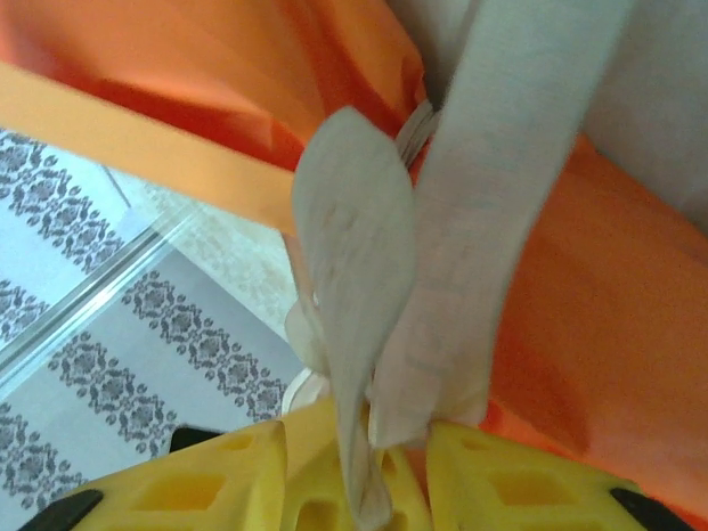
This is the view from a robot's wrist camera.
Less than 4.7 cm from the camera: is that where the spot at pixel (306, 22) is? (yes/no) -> No
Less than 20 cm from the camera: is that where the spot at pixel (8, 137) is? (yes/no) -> No
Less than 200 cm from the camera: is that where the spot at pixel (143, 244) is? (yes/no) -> Yes
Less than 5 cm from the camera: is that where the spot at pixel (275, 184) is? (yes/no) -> No
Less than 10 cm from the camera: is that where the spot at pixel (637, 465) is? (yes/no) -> Yes
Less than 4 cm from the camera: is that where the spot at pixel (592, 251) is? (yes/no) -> No
